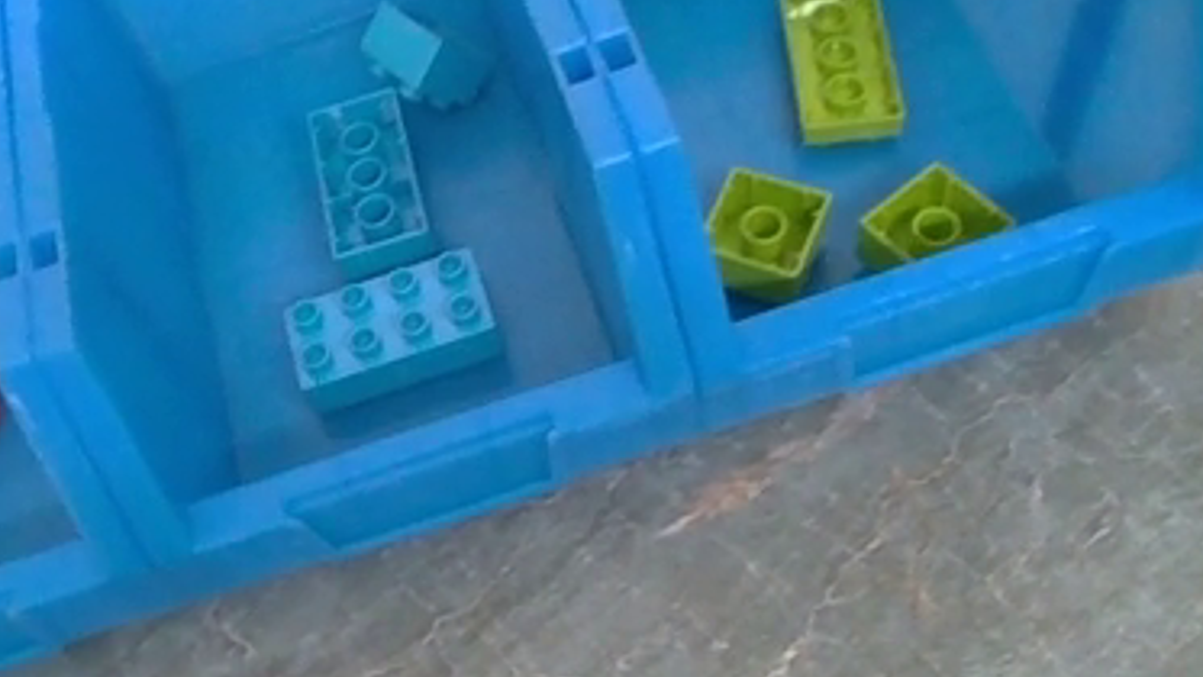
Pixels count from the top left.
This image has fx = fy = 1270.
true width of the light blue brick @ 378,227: 3.3 centimetres
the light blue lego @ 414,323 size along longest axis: 6.3 centimetres
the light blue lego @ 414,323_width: 3.4 centimetres
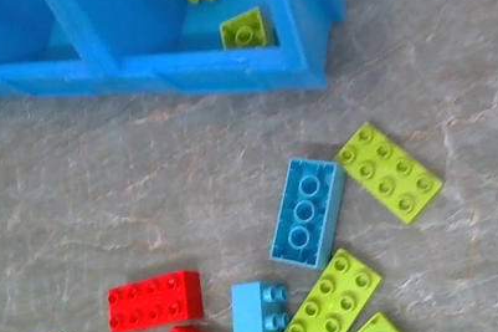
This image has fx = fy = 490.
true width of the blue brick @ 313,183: 3.6 centimetres
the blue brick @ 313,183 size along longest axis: 6.4 centimetres
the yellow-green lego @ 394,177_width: 3.2 centimetres
